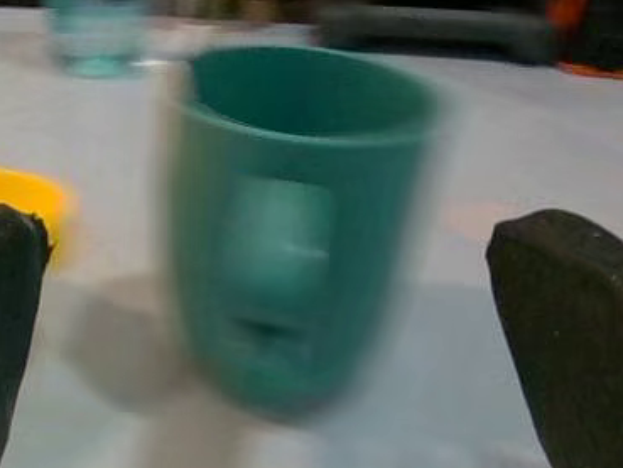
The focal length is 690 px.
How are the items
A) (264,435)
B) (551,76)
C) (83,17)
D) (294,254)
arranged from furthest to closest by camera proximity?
(551,76) > (83,17) > (264,435) > (294,254)

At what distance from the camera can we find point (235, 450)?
0.620 ft

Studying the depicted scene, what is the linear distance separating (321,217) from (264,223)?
13 mm

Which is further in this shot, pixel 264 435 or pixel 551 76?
pixel 551 76

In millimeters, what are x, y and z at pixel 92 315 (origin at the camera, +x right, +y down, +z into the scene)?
(-76, 28, 231)

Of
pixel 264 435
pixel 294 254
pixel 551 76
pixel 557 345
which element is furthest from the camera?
pixel 551 76

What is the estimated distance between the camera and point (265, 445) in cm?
19.2

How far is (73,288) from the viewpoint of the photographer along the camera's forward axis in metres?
0.242

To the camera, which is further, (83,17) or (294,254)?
(83,17)

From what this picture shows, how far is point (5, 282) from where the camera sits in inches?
3.13

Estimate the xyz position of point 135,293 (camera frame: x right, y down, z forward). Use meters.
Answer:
(-0.064, 0.021, 0.244)

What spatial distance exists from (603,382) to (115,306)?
0.614ft

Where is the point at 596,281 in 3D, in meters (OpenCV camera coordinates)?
(0.031, 0.005, 0.079)

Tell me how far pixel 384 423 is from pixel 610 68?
1.527ft

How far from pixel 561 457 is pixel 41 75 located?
0.451 meters

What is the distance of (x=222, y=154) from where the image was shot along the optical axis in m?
0.165

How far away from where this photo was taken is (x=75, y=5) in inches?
17.36

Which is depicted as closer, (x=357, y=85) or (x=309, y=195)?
(x=309, y=195)

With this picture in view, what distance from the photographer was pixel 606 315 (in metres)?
0.078

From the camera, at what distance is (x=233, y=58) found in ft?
0.706

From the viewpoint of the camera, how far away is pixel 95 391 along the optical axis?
7.85 inches

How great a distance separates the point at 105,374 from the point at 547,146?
32.0cm
